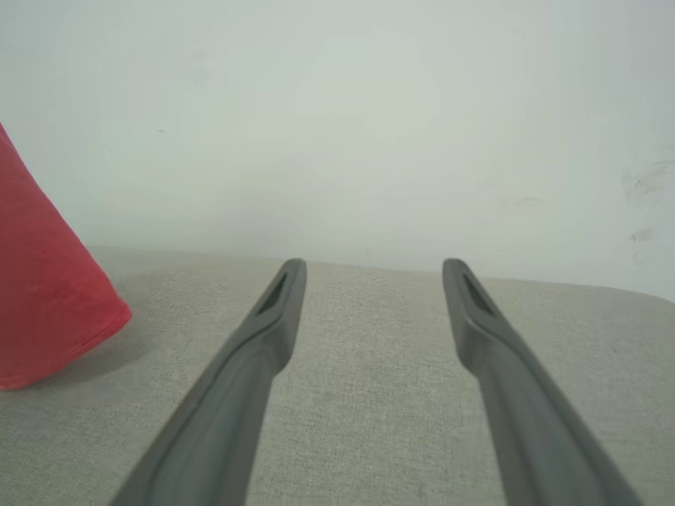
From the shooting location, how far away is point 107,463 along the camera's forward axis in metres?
0.241

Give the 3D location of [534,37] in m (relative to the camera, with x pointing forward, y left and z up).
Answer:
(0.449, -0.278, 0.307)

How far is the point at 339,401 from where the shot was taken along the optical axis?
27.2 cm

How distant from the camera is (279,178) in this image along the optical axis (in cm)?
62.5

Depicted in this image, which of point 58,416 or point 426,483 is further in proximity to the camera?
point 58,416

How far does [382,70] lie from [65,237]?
0.451m

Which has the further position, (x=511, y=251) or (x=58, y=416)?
(x=511, y=251)

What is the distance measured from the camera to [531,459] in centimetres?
5.5

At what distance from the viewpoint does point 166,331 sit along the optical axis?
1.180ft

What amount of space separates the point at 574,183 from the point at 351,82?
39.2 centimetres

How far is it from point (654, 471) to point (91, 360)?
1.511 ft

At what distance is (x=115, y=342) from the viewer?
0.347 m

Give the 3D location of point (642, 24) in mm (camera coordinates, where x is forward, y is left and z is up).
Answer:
(410, -418, 317)

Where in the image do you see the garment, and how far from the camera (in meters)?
[0, 246], 0.246 meters

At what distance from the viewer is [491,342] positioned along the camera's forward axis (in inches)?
2.92

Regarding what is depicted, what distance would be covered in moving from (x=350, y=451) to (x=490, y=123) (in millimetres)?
491

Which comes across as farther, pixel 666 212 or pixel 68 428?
pixel 666 212

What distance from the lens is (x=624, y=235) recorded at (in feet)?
1.732
